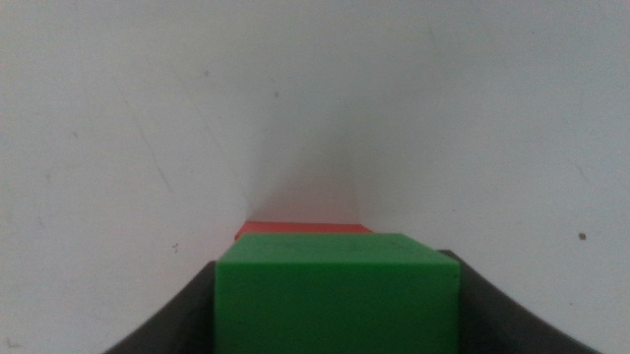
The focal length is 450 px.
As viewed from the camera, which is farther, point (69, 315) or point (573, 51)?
point (573, 51)

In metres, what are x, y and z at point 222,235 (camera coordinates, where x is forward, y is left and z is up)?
(0.182, 0.037, -0.024)

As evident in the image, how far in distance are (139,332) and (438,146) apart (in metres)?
0.150

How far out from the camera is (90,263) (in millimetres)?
175

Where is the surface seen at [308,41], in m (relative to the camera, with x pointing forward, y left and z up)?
(0.188, 0.003, 0.057)

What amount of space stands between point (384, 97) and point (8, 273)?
16.6cm

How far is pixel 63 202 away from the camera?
0.571ft

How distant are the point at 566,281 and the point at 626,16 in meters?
0.126

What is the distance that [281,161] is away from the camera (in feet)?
0.607

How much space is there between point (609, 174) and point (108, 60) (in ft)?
0.725

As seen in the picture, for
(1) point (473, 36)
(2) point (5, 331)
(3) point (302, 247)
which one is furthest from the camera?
(1) point (473, 36)

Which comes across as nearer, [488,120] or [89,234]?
[89,234]

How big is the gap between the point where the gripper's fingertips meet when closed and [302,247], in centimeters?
1.5

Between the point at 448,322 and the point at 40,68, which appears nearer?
the point at 448,322

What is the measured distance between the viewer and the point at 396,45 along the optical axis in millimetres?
195

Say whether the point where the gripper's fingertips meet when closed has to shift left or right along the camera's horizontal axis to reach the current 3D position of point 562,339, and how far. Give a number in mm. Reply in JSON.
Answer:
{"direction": "right", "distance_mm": 38}

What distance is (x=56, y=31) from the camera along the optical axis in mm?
174

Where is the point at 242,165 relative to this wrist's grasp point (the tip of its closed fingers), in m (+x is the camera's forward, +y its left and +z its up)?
(0.063, 0.034, 0.036)

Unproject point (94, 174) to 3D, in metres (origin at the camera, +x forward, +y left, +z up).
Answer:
(0.175, 0.086, 0.001)

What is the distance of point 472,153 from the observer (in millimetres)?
198

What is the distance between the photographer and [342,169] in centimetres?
18.9

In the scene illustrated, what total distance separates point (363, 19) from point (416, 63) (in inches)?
1.18

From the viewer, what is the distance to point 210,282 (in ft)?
0.329

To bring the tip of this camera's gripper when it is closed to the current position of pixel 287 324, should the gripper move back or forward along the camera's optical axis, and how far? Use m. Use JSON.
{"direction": "back", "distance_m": 0.024}

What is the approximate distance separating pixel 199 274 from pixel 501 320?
0.067 metres

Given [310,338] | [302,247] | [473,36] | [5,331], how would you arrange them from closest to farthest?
[310,338] < [302,247] < [5,331] < [473,36]

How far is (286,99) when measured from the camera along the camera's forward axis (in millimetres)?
186
